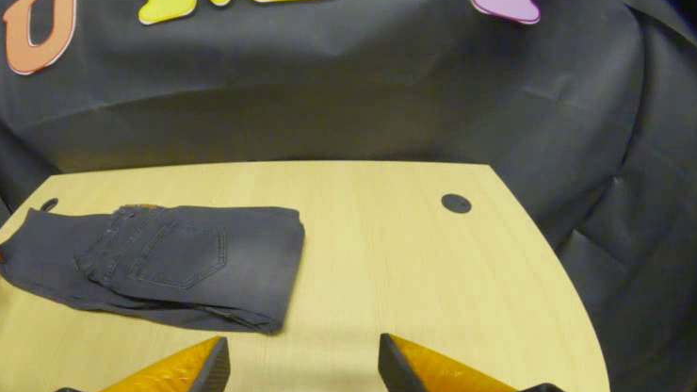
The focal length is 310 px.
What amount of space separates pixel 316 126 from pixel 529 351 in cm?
54.7

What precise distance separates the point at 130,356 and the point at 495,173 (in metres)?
0.748

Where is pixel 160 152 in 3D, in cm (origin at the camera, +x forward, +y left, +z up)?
(56.9, 40.8, 12.0)

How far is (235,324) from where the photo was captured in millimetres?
293

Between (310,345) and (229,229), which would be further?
(229,229)

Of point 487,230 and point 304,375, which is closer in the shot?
point 304,375

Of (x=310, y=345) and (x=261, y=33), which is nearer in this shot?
(x=310, y=345)

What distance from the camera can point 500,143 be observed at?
590 millimetres

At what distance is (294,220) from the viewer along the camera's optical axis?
436 millimetres

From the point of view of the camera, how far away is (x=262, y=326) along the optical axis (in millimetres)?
288

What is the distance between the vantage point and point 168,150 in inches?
22.34

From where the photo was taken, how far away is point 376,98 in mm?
536

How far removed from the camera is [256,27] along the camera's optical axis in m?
0.436

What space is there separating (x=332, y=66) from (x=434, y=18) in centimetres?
21.6

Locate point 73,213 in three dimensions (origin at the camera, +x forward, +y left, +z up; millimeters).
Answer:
(438, 569, -27)

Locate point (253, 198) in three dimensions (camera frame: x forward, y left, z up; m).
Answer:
(0.510, 0.165, -0.003)

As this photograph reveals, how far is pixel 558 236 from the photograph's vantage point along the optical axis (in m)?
0.719

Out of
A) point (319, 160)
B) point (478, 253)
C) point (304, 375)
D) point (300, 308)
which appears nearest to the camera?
point (304, 375)

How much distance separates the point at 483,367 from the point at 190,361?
31.2 centimetres

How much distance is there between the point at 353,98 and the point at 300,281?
375mm

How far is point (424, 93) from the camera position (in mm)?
530

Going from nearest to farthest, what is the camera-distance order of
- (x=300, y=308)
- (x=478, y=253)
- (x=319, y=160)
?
(x=300, y=308)
(x=478, y=253)
(x=319, y=160)

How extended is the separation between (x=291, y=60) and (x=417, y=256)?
0.421 m
